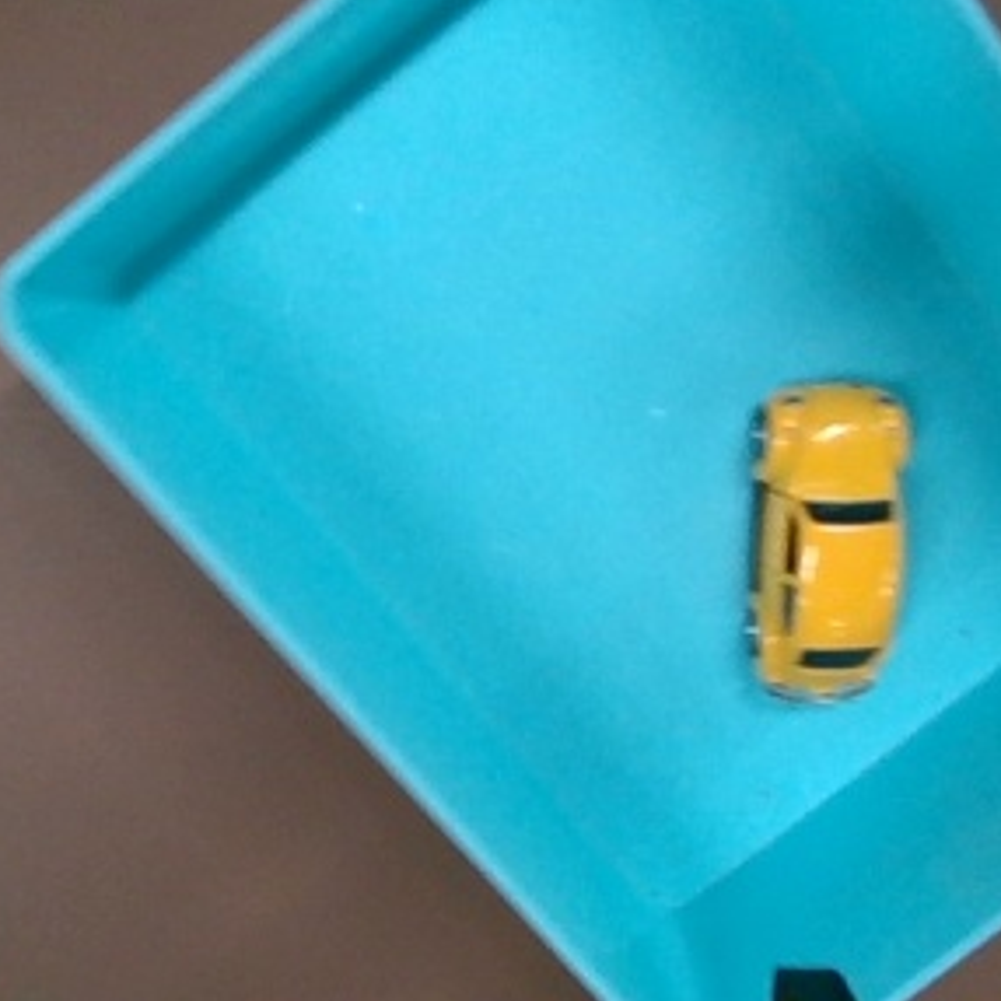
Query: Which side of the image, left or right, is nearer to the turquoise bin at (x=659, y=134)?
A. left B. right
Result: B
Query: If you faced the camera, which of your ears, right or left, would be nearer to the yellow beetle car?
A. left B. right
Result: A
Query: For the shortest reach from an image edge to the yellow beetle car, should the arm enter from the left or right edge?
A. right B. left
Result: A
